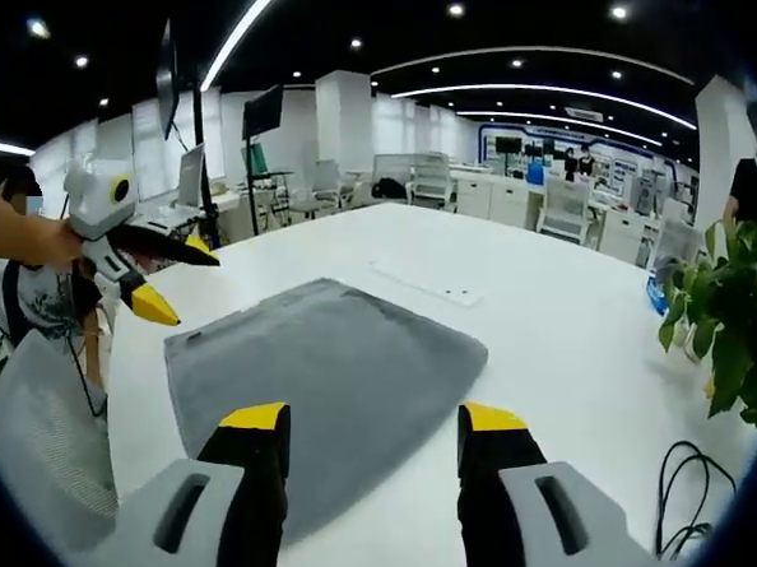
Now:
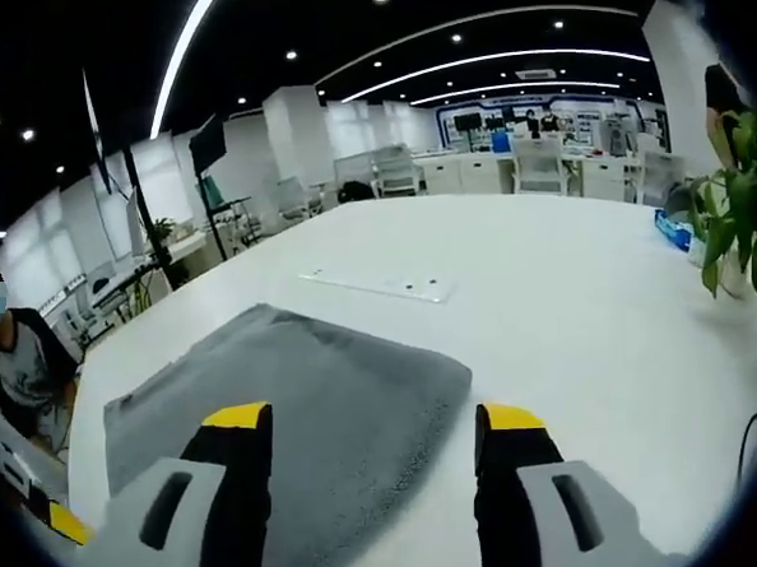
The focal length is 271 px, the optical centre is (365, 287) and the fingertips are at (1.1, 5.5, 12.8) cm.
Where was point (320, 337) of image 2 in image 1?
[386, 313]
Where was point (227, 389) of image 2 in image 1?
[303, 343]
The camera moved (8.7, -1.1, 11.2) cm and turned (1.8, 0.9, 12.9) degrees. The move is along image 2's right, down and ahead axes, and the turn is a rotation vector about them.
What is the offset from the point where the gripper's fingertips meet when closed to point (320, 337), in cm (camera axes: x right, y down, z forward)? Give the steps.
In image 1: (386, 313)
Lens distortion: small
Corrected for the turn = (386, 313) rotated by (-1.8, -0.9, -12.9) degrees = (388, 317)
Shift in x = 388 − 320 = 68 px
Pixels from centre = 388 − 365 = 23 px
Depth = (focal length × move right − pixels from centre × move ahead) / shift = (271 × 8.7 − 23 × 11.2) / 68 = (2357.7 − 257.6) / 68 = 2100.1 / 68 = 30.9 cm
Right of the camera ≈ -5.3 cm
Down from the camera ≈ 5.8 cm
From the fingertips = (right, down, depth) − fingertips = (-5.3, 5.8, 30.9) − (1.1, 5.5, 12.8) = (-6.4, 0.3, 18.1) cm
Between the fingers? no
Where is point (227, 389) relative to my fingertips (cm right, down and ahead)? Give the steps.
In image 1: (303, 343)
Lens distortion: too large to triangulate
Estimated depth ≈ 25.8 cm
Right of the camera ≈ -15.4 cm
Down from the camera ≈ 11.4 cm
From the fingertips = (right, down, depth) − fingertips = (-15.4, 11.4, 25.8) − (1.1, 5.5, 12.8) = (-16.5, 5.9, 13.0) cm
Between the fingers? no
